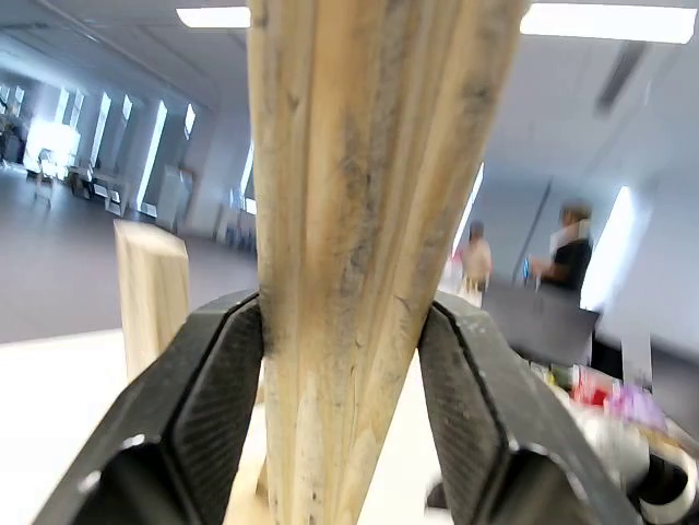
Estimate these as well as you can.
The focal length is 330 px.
pixel [295, 317] range from camera: 8cm
pixel [308, 130] range from camera: 6cm
pixel [248, 399] range from camera: 8cm
pixel [280, 184] range from camera: 7cm
pixel [411, 277] range from camera: 7cm
